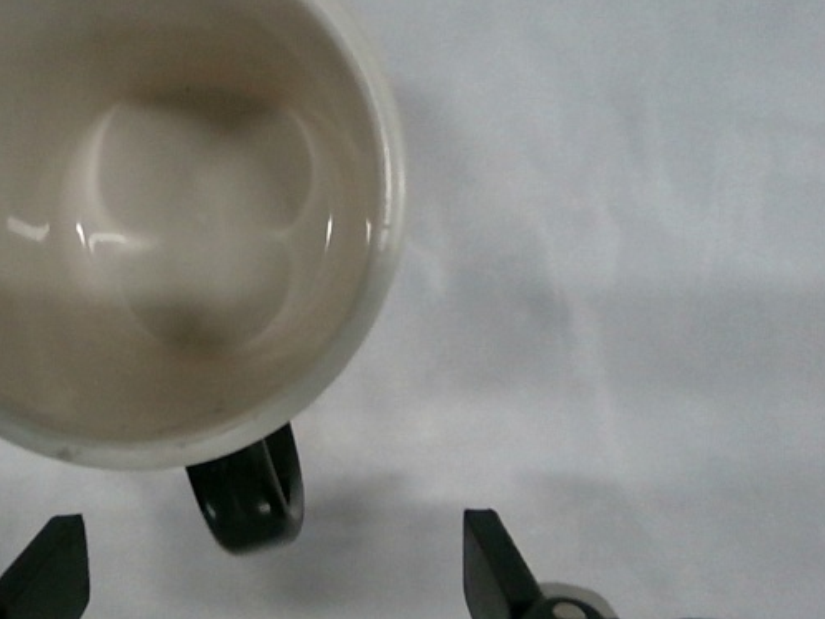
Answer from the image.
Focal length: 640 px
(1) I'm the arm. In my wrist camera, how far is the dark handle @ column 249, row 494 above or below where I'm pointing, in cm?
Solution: 2.4 up
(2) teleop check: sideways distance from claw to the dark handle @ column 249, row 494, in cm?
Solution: 0.3 to the left
